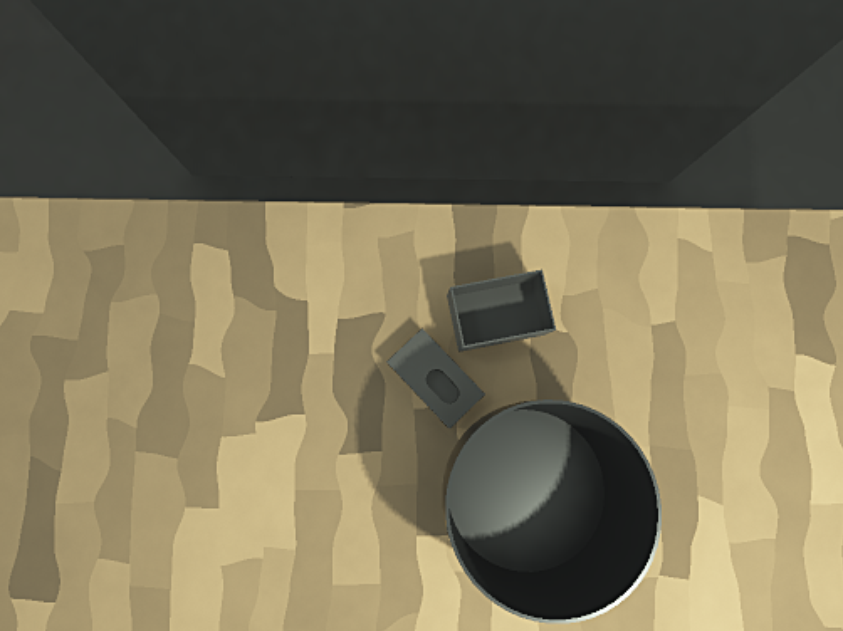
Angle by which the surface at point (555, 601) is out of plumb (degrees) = 1
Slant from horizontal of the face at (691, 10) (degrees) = 90
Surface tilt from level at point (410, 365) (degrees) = 0
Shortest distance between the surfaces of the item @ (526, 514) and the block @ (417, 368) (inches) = 0.5
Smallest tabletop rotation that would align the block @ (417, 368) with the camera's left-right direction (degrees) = 46
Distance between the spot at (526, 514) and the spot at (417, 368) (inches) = 7.9
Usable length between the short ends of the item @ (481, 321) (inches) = 3.8
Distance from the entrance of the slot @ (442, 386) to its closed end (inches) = 0.7
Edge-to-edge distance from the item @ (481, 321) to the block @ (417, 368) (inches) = 0.5
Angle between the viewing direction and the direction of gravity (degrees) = 8
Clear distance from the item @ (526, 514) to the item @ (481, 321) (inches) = 2.6
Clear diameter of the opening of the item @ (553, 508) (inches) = 7.4
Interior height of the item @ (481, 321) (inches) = 2.1
